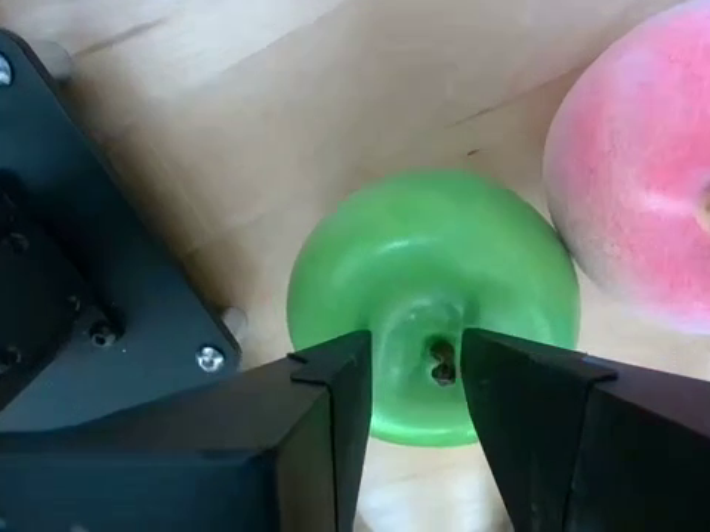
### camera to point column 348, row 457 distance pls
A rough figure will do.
Looks like 74 millimeters.

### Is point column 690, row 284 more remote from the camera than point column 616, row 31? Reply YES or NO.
NO

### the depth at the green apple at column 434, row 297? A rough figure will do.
It's about 113 millimeters away.

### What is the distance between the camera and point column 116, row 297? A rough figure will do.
About 160 millimeters.

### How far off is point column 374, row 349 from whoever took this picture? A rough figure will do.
Depth: 117 millimeters.

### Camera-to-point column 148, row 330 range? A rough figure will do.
Looks like 163 millimeters.

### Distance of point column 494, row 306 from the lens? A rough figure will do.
I'd estimate 112 millimeters.

